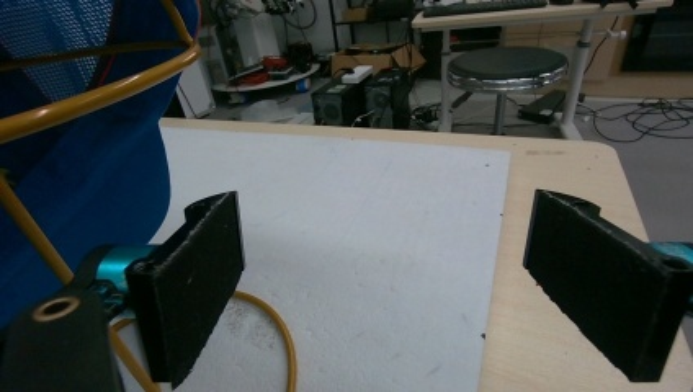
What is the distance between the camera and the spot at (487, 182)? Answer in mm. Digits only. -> 352
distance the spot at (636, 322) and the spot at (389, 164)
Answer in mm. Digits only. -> 346
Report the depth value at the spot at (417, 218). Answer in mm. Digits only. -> 317
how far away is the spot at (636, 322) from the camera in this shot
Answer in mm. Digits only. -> 67
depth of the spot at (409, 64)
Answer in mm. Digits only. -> 2658
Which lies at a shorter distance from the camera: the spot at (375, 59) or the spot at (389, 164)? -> spot at (389, 164)
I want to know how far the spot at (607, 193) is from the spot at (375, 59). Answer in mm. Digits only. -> 2394
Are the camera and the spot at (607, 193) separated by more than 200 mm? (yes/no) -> Yes.
